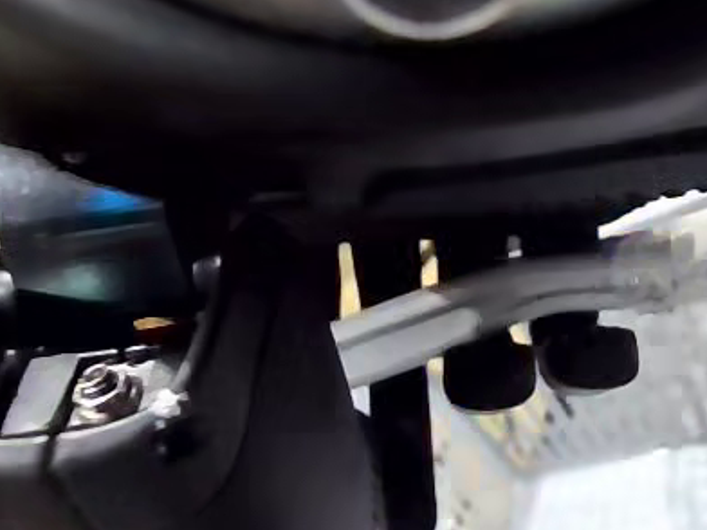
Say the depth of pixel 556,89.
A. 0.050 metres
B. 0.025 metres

A.

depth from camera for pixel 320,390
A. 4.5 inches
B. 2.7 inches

B.

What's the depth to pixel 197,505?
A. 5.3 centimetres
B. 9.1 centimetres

A.

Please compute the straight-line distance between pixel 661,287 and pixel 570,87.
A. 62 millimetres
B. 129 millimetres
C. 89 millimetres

A.

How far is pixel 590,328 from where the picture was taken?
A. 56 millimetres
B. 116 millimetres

B.

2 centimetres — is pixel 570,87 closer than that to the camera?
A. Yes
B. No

B.

